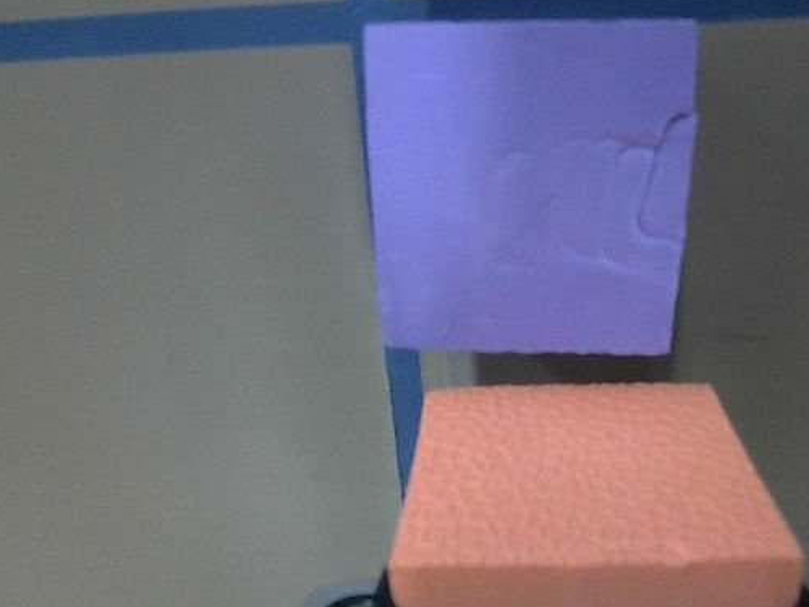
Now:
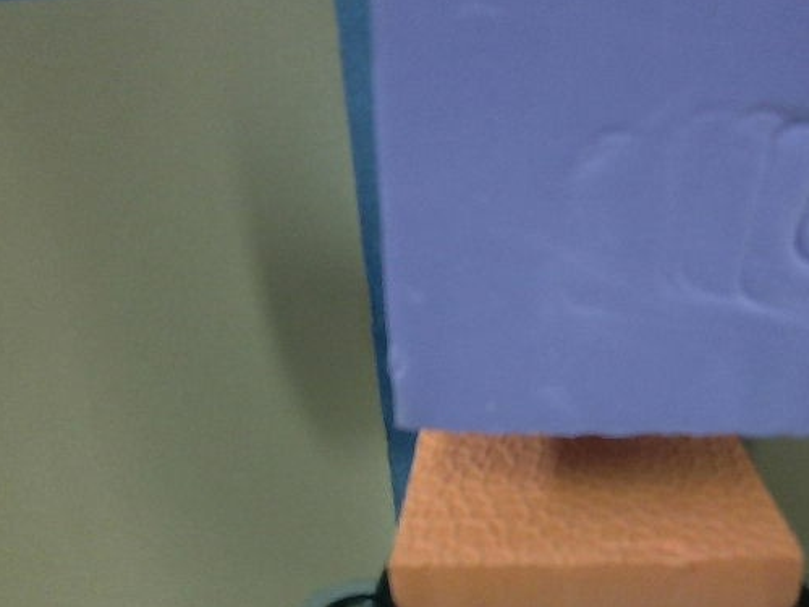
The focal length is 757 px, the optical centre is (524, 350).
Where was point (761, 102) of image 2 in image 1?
[608, 134]
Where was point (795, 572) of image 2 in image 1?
moved
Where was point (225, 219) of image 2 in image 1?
[273, 213]
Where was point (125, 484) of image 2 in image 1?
[193, 416]
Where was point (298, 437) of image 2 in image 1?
[324, 381]
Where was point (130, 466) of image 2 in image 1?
[197, 402]
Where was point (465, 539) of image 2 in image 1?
moved
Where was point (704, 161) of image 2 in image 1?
[574, 170]
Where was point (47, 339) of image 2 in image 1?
[141, 302]
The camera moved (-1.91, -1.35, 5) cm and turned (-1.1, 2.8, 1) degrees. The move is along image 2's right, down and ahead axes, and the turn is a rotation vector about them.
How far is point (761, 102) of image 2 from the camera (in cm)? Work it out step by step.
Same point in image 1: (608, 134)
Lens distortion: small
Without the rotation = (608, 134) rotated by (1.1, -2.8, -1) degrees = (567, 118)
Parallax in x = 567 - 761 = -194 px
Pixels from centre = 567 - 524 = 43 px
Depth = (focal length × move right - pixels from centre × move ahead) / parallax = (757 × (-1.91) - 43 × 5) / (-194) = (-1445.87 - 215) / (-194) = -1660.87 / (-194) = 8.6 cm
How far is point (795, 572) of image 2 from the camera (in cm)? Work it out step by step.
Same point in image 1: it moved, so can't triangulate
Depth ≈ 10.7 cm
